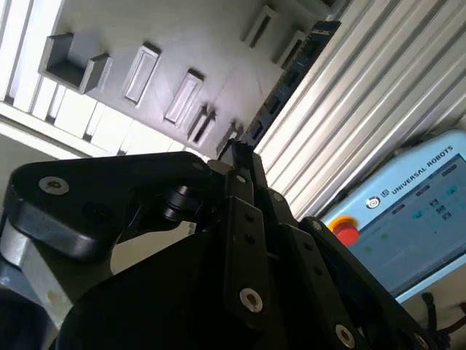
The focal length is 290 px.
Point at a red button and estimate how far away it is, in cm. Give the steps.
Pixel: (345, 231)
Edges: (338, 224), (356, 242)
Apparent span = √((356 − 338)² + (242 − 224)²) = 25 px
Physical span ≈ 3.1 cm
Depth = focal length × physical span / apparent span = 290 × 3.1 / 25 = 36.0 cm
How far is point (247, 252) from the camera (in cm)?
7.6
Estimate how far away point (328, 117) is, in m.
0.328
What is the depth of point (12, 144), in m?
0.319
